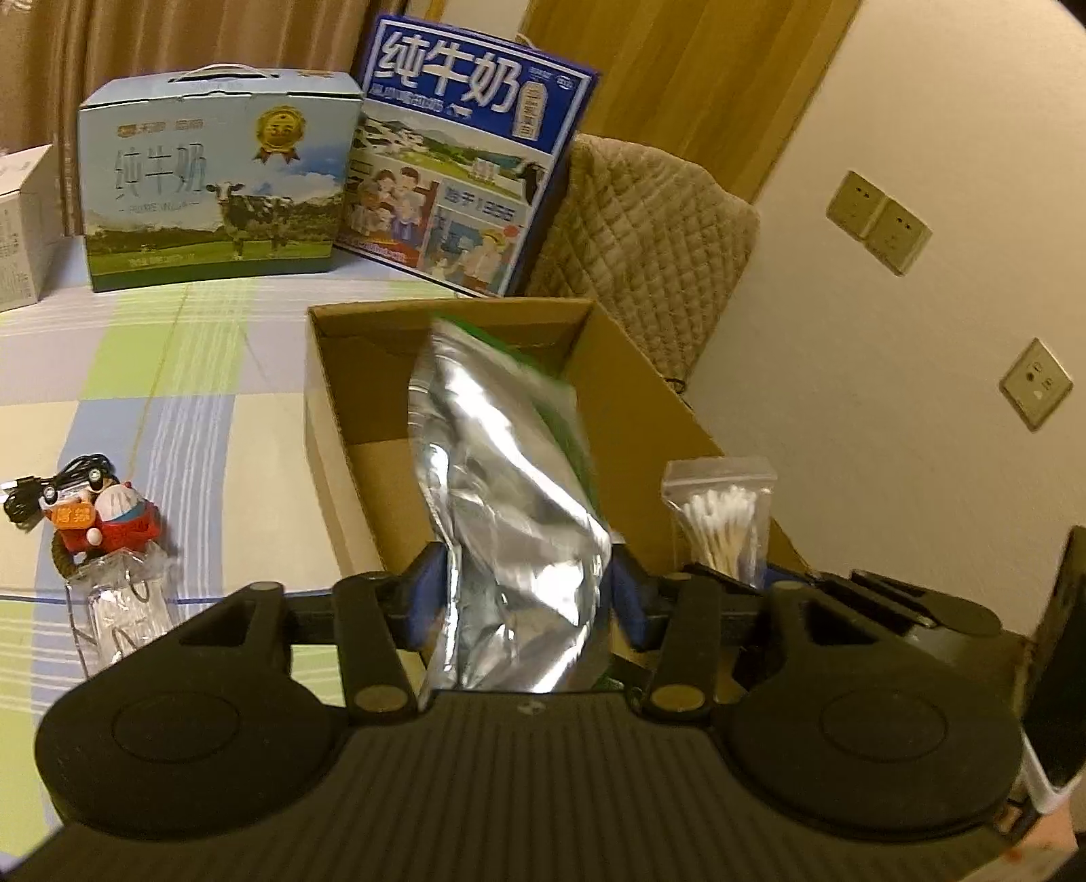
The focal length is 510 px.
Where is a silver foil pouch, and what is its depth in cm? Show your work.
Position in the image: (503, 467)
Endpoints: (429, 511), (594, 504)
Span in pixels = √((594 − 429)² + (511 − 504)²) = 165 px
Real span ≈ 4.5 cm
Depth = focal length × real span / span in pixels = 510 × 4.5 / 165 = 13.9 cm
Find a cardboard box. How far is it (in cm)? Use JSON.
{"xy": [216, 169], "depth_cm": 34.4}
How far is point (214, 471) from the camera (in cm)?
30.6
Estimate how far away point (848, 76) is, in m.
0.534
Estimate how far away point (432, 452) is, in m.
0.144
